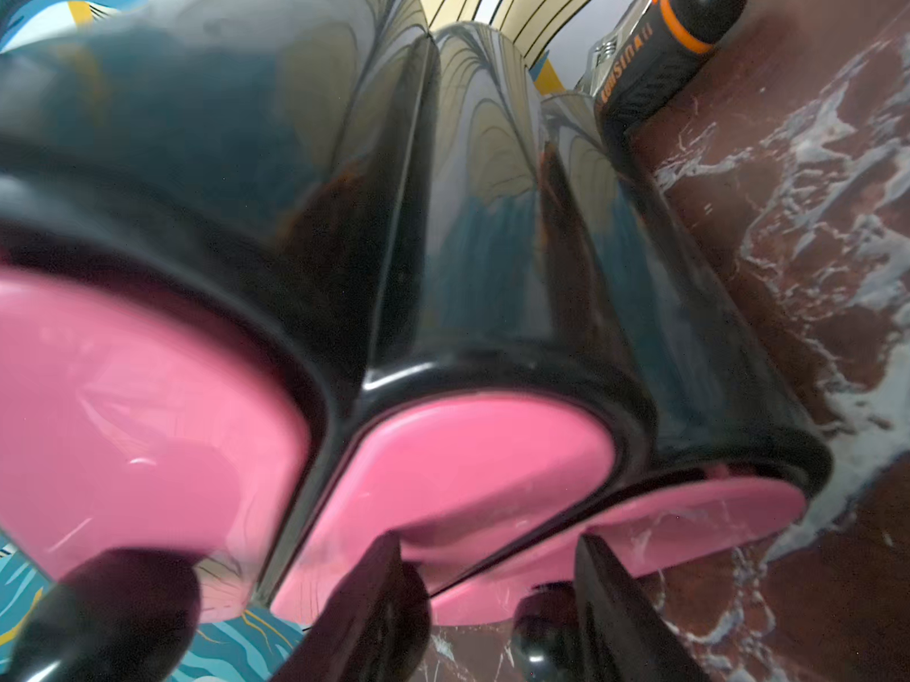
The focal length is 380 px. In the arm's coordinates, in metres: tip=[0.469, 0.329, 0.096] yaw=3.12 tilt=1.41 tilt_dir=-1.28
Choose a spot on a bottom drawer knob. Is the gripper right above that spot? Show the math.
Bottom drawer knob: pixel (538, 643)
Where the gripper would land: (486, 554)
Error right in the image ≈ -0.033 m, ignoring height (the point only appears right of the landing spot because of the viewpoint)
Error up in the image ≈ -0.011 m
Image right, in the arm's axes = (cos(yaw), sin(yaw)) = (cos(3.12), sin(3.12)) = (-1.000, 0.022)
Image up, in the arm's axes = (-sin(yaw), cos(yaw)) = (-0.022, -1.000)
Move = error right × image right + error up × image up = -0.033 × (-1.000, 0.022) + (-0.011) × (-0.022, -1.000) = (0.033, 0.010) m
Target = tip + move = (0.469, 0.329) + (0.033, 0.010) = (0.502, 0.339) m
Distance to move = √(0.033² + 0.010²) = 0.034 m
Lined up (within 0.02 m)? 0.034 ≥ 0.02, so no
